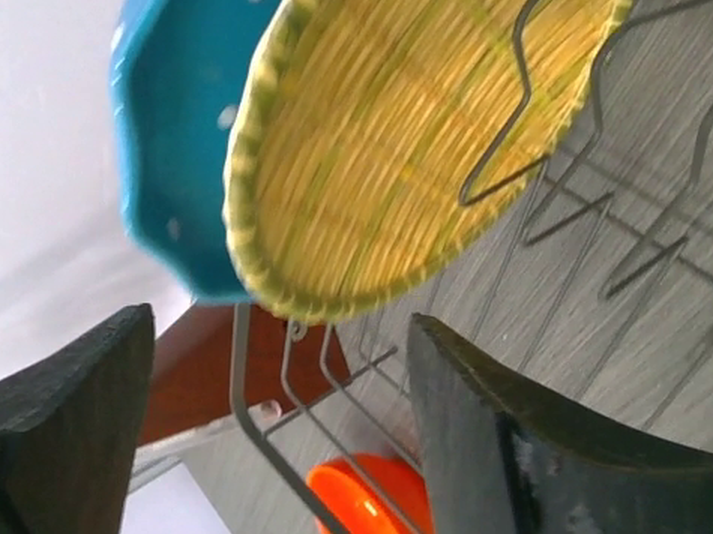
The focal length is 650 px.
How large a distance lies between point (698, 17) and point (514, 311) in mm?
167

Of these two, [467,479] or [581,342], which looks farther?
[581,342]

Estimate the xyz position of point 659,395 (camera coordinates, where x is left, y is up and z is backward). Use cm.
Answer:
(-13.9, -5.9, -31.6)

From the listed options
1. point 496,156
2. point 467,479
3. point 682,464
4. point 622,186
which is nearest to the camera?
point 682,464

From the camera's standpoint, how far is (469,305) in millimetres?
380

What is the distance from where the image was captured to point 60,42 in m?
0.384

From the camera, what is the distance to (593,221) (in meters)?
0.302

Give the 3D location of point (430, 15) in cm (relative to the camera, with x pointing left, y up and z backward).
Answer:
(-2.0, 6.9, -17.9)

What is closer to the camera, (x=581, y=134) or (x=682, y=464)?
(x=682, y=464)

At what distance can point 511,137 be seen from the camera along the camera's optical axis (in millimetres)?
252

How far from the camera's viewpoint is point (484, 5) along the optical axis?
190 mm

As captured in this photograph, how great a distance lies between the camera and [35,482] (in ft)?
0.260

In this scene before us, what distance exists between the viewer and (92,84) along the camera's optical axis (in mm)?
424

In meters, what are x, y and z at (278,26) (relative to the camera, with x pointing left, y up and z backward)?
(0.018, 0.054, -0.143)

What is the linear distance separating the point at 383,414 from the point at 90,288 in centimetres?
29.7

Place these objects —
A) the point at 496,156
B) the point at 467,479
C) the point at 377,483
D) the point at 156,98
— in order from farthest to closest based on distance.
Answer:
1. the point at 377,483
2. the point at 496,156
3. the point at 156,98
4. the point at 467,479

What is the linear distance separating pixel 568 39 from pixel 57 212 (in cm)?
40.2

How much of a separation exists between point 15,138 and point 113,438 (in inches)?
14.52

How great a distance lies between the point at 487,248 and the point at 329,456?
0.310 metres

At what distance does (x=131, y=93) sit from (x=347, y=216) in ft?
0.283

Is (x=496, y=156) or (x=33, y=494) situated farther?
(x=496, y=156)

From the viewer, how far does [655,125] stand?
0.873 feet

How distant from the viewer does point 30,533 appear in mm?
78
